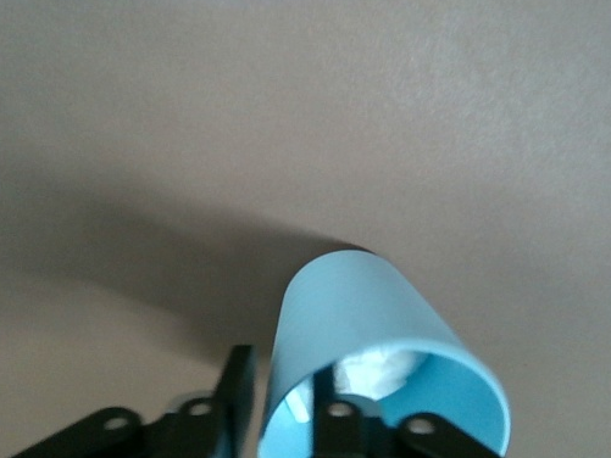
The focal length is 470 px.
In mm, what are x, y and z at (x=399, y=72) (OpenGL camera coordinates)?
(35, 59, -176)

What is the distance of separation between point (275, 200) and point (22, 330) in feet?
0.395

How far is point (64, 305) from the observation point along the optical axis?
19.8 cm

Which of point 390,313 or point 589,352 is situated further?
point 589,352

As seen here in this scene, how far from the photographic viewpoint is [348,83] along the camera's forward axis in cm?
17.6

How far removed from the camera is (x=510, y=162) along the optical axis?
0.627 feet

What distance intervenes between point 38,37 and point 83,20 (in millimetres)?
17

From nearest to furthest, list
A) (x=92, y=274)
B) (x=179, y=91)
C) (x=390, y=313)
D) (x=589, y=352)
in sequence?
(x=390, y=313)
(x=179, y=91)
(x=92, y=274)
(x=589, y=352)

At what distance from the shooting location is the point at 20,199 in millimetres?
180

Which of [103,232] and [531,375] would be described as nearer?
[103,232]

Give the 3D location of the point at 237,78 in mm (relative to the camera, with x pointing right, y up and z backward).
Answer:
(-25, 55, -172)

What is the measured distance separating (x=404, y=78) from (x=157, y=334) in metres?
0.148

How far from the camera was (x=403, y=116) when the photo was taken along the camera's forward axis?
0.597 ft

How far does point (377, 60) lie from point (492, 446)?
5.35 inches

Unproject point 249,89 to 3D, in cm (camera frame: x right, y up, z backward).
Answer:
(-2.1, 5.2, -17.3)

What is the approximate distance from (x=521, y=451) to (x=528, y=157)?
0.160 m

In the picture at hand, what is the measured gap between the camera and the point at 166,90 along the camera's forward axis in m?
0.171

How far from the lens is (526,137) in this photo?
0.188 meters

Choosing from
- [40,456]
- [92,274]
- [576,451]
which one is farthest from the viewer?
[576,451]

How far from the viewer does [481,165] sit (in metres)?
0.190

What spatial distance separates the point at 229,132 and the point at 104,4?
0.060 m

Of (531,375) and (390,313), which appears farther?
(531,375)

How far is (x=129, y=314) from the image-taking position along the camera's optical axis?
0.202 meters
